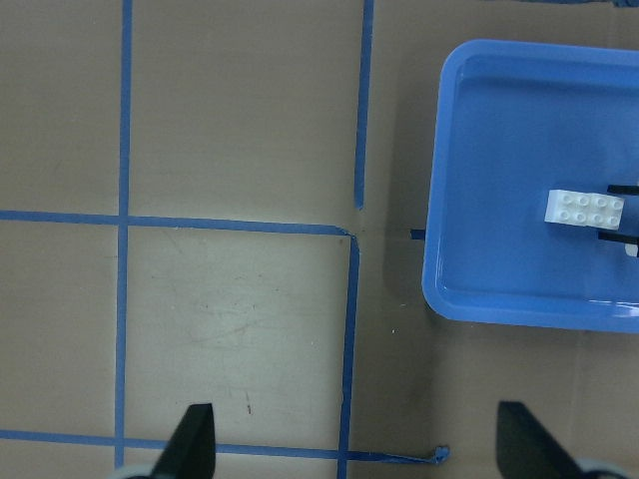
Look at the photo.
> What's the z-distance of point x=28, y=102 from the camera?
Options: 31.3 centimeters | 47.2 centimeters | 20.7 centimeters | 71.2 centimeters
47.2 centimeters
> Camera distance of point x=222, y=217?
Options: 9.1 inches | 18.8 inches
18.8 inches
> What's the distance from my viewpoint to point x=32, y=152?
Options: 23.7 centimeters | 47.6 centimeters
47.6 centimeters
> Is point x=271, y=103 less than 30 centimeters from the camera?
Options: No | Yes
No
